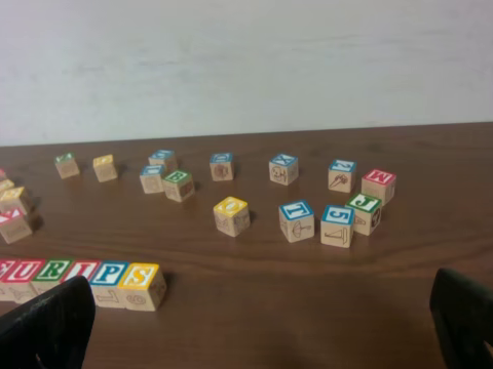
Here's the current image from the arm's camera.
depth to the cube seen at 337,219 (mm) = 339
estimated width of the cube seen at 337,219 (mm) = 31
